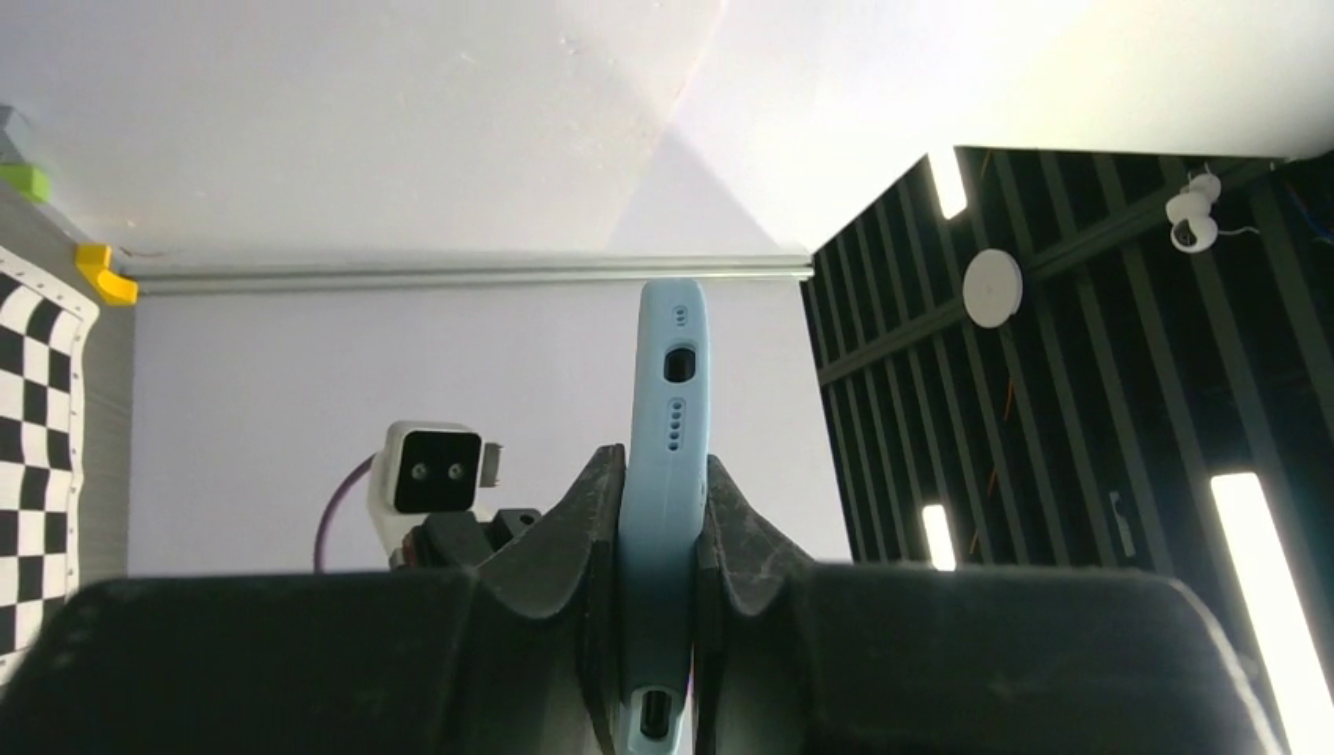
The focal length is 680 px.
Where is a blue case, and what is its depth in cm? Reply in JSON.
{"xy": [659, 526], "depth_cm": 10.4}
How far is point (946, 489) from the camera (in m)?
2.433
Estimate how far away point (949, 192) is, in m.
2.310
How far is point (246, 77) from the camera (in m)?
0.539
